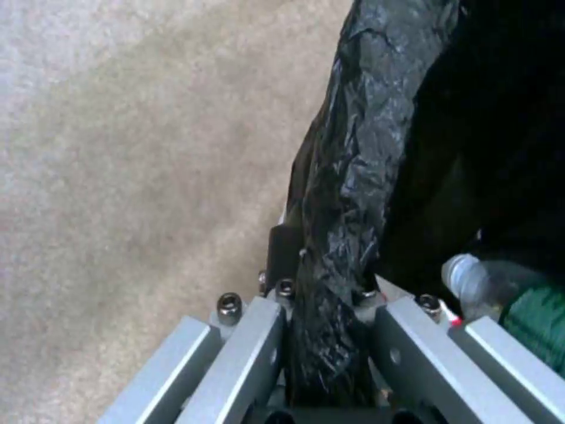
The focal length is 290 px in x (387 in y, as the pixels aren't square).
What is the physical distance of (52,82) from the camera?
0.993ft

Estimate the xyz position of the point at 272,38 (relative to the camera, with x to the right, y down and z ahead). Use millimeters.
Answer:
(-16, -181, 394)

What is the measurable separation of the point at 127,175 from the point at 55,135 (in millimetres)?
75

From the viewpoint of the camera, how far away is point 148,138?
0.318 m

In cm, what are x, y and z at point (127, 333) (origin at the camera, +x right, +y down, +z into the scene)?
(-14.9, 8.4, 27.3)

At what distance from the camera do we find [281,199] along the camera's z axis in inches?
13.76

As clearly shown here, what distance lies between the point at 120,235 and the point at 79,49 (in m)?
0.167

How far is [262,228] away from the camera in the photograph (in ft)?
1.091

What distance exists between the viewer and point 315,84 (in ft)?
1.303

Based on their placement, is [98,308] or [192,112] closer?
[98,308]

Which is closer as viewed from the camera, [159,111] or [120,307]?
[120,307]

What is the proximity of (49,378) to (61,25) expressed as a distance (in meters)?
0.277

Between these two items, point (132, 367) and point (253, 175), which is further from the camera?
point (253, 175)

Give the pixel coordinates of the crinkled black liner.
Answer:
(353, 152)

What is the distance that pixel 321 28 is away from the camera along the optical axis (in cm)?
42.2

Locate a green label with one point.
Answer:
(532,317)

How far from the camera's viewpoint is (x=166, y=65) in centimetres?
34.2

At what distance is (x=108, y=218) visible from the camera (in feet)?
0.950

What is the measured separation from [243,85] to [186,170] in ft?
0.368
